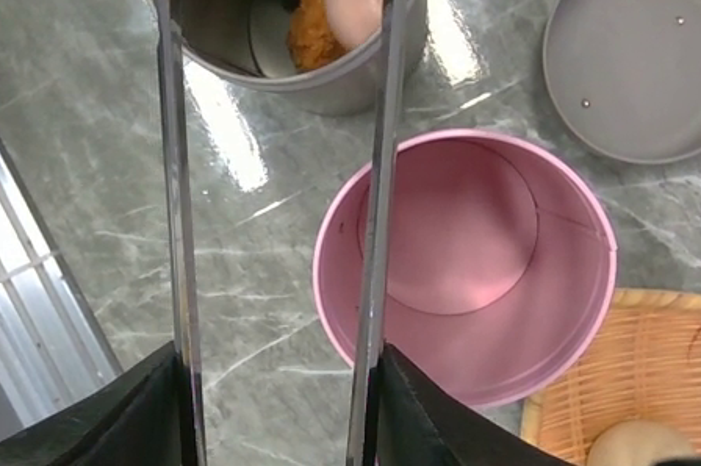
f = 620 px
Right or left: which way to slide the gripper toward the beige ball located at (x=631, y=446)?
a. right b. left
a
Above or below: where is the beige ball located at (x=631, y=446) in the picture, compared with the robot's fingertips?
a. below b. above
a
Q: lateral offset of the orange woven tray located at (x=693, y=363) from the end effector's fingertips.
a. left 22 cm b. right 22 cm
b
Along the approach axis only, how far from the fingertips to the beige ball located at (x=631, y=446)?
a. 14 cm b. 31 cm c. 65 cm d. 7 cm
d
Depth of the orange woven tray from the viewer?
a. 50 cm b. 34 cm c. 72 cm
b
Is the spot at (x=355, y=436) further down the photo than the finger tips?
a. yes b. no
a
